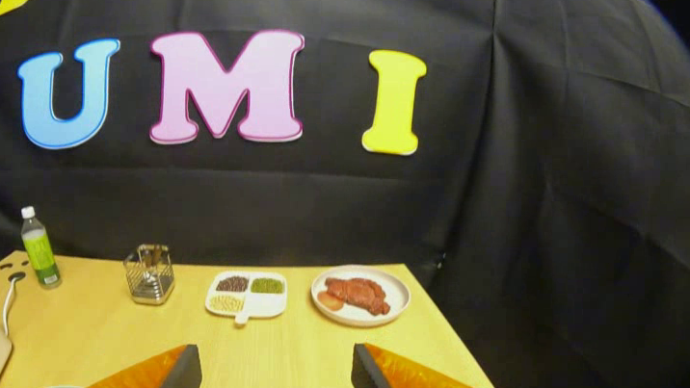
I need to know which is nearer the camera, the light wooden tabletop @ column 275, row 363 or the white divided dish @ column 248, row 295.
The light wooden tabletop is nearer the lens.
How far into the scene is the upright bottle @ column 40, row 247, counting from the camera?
43.3cm from the camera.
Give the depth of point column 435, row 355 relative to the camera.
Close to 44.0cm.
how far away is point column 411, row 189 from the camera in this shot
Roughly 84.6cm.
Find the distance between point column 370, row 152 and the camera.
Somewhere near 78.7cm.
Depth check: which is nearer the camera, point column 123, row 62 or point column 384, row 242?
Point column 123, row 62 is closer.
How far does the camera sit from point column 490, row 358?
Maybe 79.0cm.
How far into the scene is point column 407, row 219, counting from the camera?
86.6cm, roughly.
